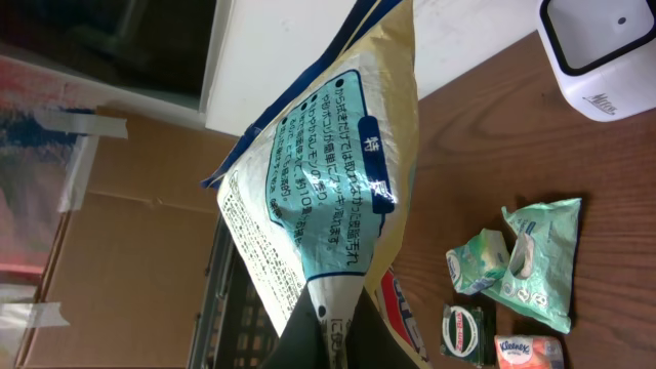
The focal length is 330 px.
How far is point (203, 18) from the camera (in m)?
0.54
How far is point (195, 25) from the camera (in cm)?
55.3
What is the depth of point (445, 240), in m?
0.48
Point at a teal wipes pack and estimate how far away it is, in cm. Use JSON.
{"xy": [531, 290], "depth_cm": 31.5}
